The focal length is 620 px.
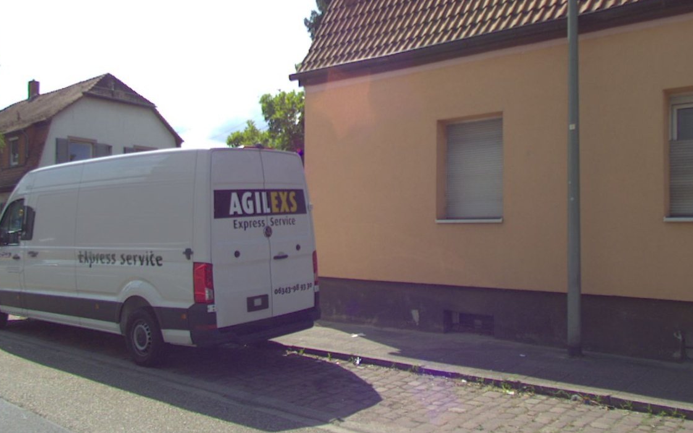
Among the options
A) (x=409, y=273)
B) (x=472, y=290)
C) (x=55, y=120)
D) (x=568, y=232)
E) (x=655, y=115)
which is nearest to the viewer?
(x=655, y=115)

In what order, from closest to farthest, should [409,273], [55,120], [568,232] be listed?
[568,232], [409,273], [55,120]

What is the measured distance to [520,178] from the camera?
8225mm

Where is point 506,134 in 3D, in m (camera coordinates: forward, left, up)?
(8.68, -2.22, 1.10)

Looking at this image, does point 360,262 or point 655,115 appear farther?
point 360,262

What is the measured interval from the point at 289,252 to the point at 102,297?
8.12 ft

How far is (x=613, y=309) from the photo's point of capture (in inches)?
297

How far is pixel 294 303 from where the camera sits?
7434 millimetres

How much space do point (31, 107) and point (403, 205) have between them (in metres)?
33.1

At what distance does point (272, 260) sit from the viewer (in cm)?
718

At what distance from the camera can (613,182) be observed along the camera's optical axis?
754 centimetres

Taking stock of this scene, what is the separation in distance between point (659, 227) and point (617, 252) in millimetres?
542

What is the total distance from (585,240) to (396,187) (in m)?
2.94

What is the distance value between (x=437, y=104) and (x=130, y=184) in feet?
14.6

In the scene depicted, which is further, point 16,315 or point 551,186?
point 16,315

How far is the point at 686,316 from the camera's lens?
707cm

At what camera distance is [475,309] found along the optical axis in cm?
862

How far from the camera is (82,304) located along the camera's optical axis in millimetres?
7937

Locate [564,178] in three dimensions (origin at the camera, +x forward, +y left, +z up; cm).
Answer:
(785, -272, 46)

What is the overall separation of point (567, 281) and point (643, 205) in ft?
4.09

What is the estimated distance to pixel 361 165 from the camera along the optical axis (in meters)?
9.86

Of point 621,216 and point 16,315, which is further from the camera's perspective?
point 16,315

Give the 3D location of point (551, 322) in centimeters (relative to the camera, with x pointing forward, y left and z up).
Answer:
(793, -260, -131)
